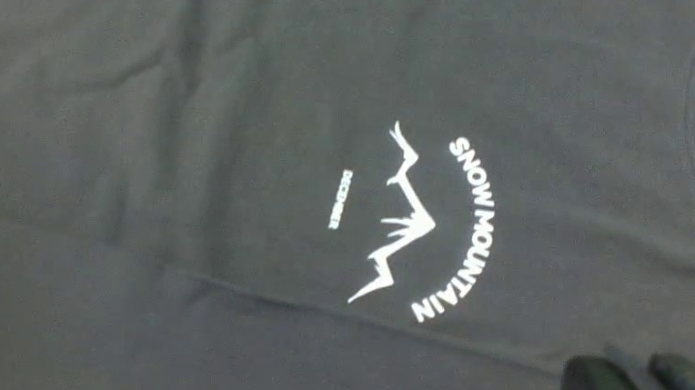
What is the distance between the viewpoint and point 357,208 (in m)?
0.381

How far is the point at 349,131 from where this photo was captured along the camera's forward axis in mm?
393

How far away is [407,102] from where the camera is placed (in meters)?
0.398

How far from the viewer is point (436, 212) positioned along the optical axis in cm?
38.1

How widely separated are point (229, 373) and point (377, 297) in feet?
0.238

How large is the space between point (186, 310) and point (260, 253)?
0.042m

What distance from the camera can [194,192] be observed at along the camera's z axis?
14.95 inches

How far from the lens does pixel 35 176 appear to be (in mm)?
382

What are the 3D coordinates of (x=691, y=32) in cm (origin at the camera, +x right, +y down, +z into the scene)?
(16.9, -8.0, 41.3)

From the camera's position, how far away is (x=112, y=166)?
1.263 ft

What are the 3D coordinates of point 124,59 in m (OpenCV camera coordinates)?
(-0.109, -0.066, 0.400)

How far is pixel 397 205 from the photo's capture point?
38.2cm

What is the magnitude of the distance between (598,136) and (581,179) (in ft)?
0.077

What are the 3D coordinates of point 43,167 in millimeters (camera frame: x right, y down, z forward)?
(-143, -13, 384)

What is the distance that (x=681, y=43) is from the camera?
16.17 inches

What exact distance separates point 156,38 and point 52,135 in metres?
0.069

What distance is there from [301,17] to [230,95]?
2.18 inches

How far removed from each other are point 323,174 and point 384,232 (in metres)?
0.040
